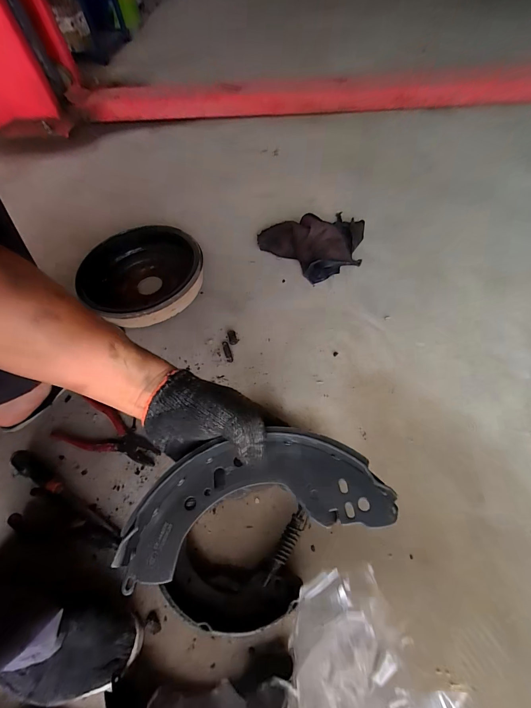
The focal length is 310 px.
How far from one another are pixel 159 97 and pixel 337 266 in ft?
3.439

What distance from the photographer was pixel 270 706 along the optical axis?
34.8cm

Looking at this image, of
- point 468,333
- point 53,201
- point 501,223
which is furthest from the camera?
point 53,201

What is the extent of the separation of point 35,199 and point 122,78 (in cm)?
87.4

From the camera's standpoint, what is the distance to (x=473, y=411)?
0.515 meters

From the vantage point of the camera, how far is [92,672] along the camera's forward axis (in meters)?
0.365

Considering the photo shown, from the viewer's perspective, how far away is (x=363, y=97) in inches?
42.95

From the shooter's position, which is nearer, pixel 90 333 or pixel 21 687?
pixel 90 333

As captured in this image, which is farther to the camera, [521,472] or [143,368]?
[521,472]

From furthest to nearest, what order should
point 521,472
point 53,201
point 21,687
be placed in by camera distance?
point 53,201 > point 521,472 > point 21,687

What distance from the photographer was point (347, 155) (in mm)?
990

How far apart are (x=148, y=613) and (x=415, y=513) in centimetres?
38.3

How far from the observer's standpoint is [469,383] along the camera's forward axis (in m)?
0.542

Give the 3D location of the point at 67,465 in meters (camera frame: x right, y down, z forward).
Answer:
(-0.326, 0.184, 0.519)

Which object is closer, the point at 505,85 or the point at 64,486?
the point at 64,486

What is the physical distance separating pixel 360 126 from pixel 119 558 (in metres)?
1.181

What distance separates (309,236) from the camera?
2.242 feet

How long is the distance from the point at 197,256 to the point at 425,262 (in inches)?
19.64

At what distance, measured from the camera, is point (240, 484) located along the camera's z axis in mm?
258

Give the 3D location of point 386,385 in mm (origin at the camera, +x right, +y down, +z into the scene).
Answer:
(213, 56, 555)

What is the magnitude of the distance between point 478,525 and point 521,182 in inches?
32.41

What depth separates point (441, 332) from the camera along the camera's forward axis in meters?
0.595

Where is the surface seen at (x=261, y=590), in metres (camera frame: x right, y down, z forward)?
(-0.005, 0.297, 0.396)
